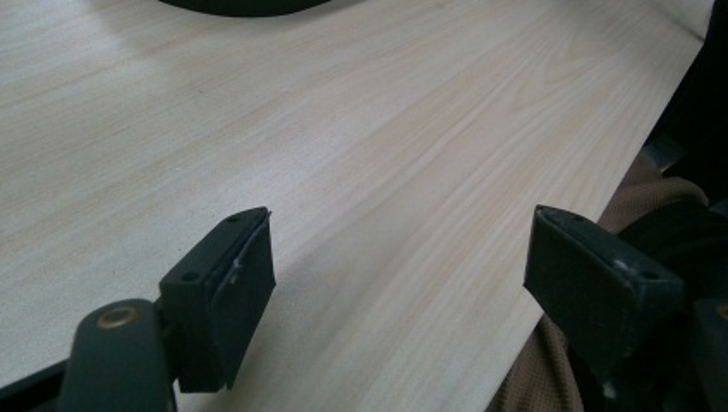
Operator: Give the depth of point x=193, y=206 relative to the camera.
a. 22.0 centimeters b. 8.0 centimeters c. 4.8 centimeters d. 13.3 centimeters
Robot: d. 13.3 centimeters
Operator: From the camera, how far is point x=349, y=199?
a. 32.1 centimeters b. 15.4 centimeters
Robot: b. 15.4 centimeters
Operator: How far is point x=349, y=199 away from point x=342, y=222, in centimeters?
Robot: 1.1 centimeters
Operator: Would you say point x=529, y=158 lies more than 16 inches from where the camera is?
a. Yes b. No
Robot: b. No
